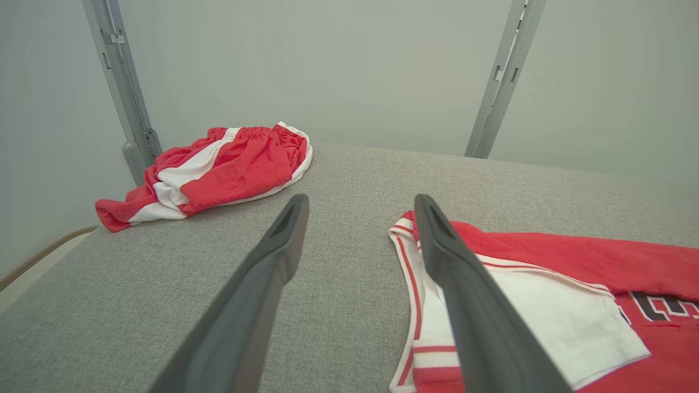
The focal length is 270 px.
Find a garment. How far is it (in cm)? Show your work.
Location: (234, 168)
Edges: (132, 190), (309, 144)
Span in the image = √((309 − 132)² + (190 − 144)²) = 183 px
True span ≈ 22.7 cm
Depth = focal length × true span / span in the image = 270 × 22.7 / 183 = 33.5 cm
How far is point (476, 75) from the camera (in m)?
0.69
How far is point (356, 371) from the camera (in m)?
0.18
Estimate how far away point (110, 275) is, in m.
0.23
